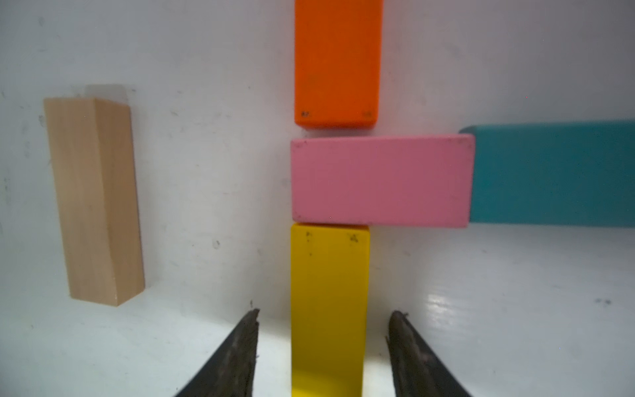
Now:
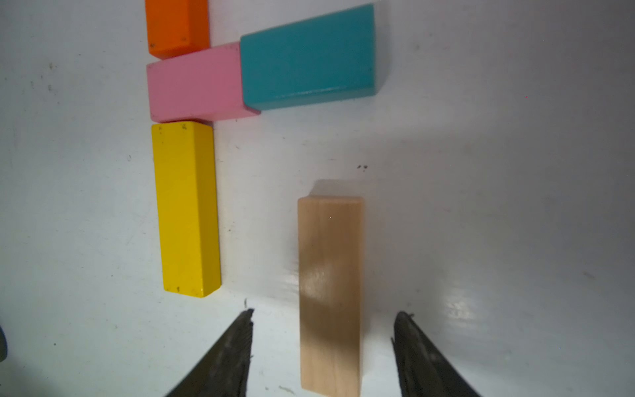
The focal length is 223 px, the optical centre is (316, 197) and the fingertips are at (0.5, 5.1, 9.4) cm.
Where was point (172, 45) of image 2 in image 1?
[342, 119]
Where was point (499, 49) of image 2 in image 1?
out of view
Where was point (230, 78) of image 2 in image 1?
[448, 184]
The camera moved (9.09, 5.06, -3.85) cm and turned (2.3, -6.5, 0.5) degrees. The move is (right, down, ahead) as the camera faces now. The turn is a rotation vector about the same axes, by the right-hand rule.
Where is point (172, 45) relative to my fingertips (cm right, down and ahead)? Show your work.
Same point in image 1: (342, 119)
Lens distortion: small
Without the rotation = (342, 119) rotated by (-2.3, 6.5, -0.5) degrees = (367, 127)
Shift in x = 367 − 172 = 195 px
Pixels from centre = 367 − 316 = 51 px
Depth = (focal length × move right − pixels from centre × move ahead) / shift = (223 × 9.09 − 51 × (-3.85)) / 195 = (2027.07 − (-196.35)) / 195 = 2223.42 / 195 = 11.4 cm
Right of the camera ≈ -7.4 cm
Down from the camera ≈ -7.3 cm
From the fingertips = (right, down, depth) − fingertips = (-7.4, -7.3, 11.4) − (0.5, 5.1, 9.4) = (-7.9, -12.4, 2.0) cm
Between the fingers? no
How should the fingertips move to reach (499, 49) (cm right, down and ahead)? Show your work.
Same point in image 1: out of view, so can't triangulate
Depth by eye ≈ 8.5 cm
Right of the camera ≈ 7.0 cm
Down from the camera ≈ -5.3 cm
From the fingertips = (right, down, depth) − fingertips = (7.0, -5.3, 8.5) − (0.5, 5.1, 9.4) = (6.5, -10.4, -0.9) cm
Between the fingers? no
